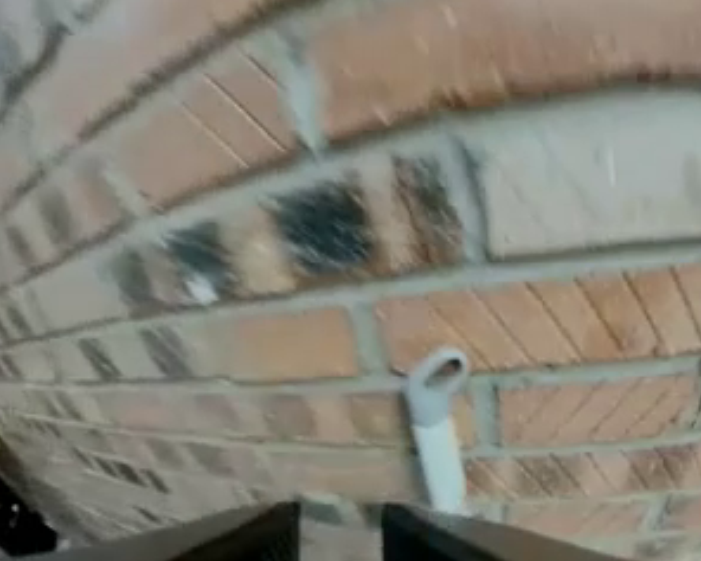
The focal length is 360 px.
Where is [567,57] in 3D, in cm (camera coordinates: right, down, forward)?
(7.9, -8.5, 11.3)

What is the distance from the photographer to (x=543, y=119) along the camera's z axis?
0.12m

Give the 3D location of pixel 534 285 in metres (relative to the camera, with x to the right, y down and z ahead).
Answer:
(0.084, 0.001, 0.154)

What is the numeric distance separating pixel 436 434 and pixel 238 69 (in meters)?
0.21

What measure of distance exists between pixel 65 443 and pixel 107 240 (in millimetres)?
448

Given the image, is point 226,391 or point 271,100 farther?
point 226,391

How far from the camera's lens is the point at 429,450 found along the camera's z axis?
0.607 ft

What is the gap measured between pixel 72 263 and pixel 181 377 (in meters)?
0.12

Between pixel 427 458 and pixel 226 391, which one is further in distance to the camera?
pixel 226 391

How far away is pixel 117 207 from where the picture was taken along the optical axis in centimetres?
20.2

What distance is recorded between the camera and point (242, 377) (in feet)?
0.77

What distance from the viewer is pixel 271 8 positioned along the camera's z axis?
13.3 centimetres

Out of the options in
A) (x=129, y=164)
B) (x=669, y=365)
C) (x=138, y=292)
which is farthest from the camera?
(x=138, y=292)

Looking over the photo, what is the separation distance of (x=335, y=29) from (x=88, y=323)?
28.7cm

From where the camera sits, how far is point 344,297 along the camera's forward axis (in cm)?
18.5

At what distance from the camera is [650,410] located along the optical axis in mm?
158

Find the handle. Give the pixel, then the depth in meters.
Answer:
[436, 405], 0.184 meters

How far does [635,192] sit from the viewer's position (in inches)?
4.89
